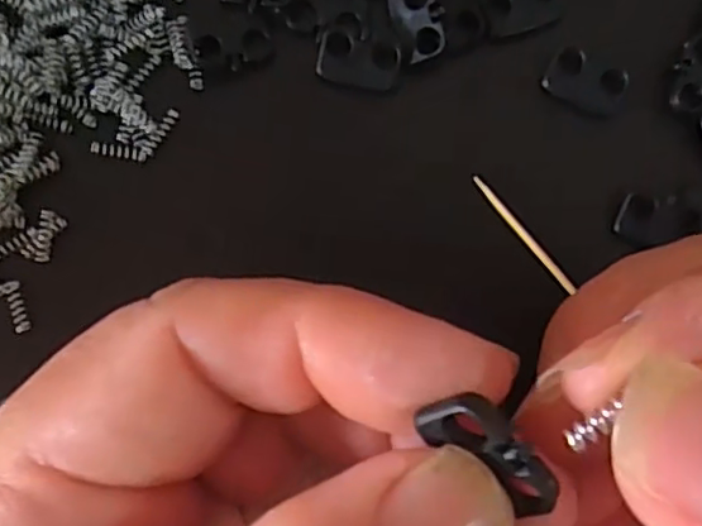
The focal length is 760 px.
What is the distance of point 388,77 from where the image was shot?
165 millimetres

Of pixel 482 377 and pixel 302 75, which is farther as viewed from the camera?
pixel 302 75

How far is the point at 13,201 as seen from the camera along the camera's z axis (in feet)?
0.522

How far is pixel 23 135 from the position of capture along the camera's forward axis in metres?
0.159

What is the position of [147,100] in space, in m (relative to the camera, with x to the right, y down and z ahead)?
(-0.044, -0.035, 0.164)

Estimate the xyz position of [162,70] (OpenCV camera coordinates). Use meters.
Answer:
(-0.040, -0.041, 0.163)

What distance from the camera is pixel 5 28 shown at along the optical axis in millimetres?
159

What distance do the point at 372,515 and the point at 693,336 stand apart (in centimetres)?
4.0

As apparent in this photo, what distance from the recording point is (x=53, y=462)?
89 mm

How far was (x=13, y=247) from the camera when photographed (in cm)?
15.9

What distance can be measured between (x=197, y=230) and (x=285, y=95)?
0.117 feet

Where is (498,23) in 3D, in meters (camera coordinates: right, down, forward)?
(0.033, -0.053, 0.167)

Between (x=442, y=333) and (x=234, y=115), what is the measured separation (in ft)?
0.313

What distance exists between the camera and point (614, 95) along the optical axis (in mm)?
166

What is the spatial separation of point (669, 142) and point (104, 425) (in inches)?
5.37

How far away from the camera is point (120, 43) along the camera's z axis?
162 millimetres

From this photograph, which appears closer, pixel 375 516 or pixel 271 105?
pixel 375 516

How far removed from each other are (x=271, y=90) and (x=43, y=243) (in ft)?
0.192

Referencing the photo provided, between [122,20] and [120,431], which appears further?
[122,20]

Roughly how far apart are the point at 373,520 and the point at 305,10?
0.386ft

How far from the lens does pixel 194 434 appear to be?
95 mm
